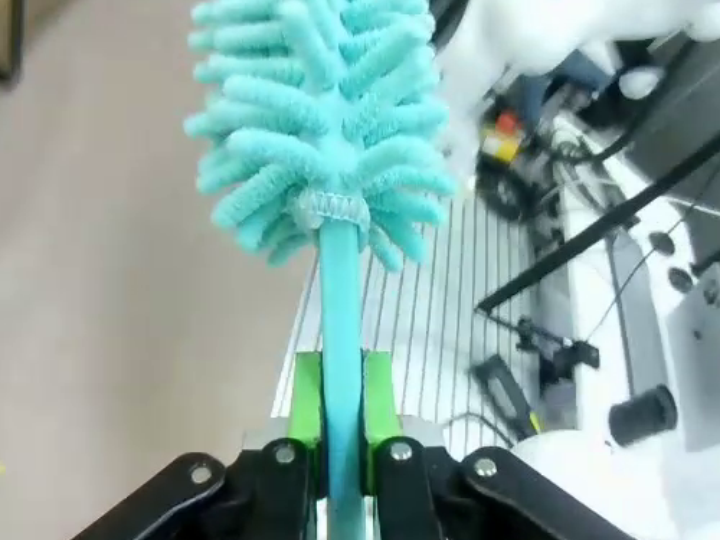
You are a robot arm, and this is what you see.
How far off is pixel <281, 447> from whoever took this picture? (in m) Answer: approx. 0.111 metres
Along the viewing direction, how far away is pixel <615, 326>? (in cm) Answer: approx. 92.7 centimetres
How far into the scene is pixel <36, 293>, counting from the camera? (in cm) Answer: approx. 43.0 centimetres
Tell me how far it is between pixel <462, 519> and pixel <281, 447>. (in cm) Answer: approx. 4.3 centimetres
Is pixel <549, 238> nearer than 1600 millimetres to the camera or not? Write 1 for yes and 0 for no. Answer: 1
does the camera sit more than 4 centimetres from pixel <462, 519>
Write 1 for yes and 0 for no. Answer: 1
